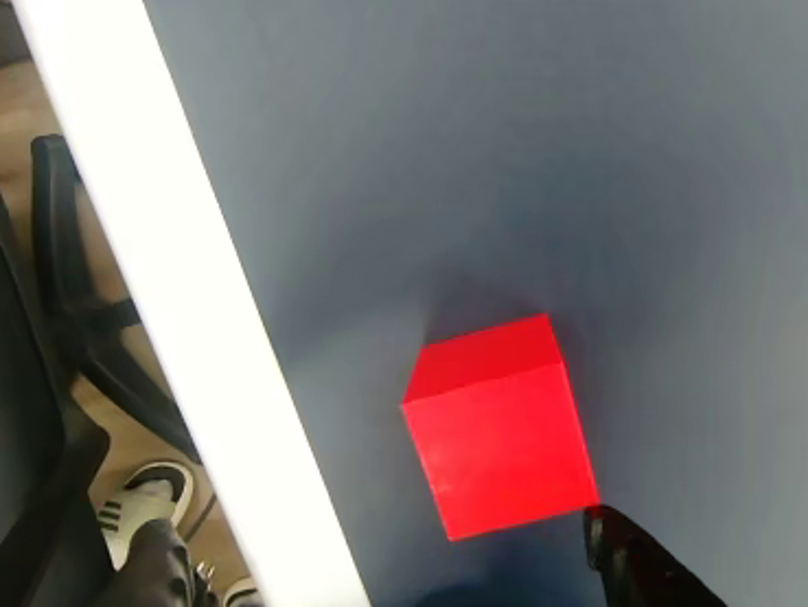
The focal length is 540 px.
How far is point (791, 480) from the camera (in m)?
0.163
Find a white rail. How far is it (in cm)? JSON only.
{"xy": [174, 222], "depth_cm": 14.3}
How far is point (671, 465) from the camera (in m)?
0.161
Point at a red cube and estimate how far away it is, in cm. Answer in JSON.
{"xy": [500, 424], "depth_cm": 11.4}
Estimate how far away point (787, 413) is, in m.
0.157
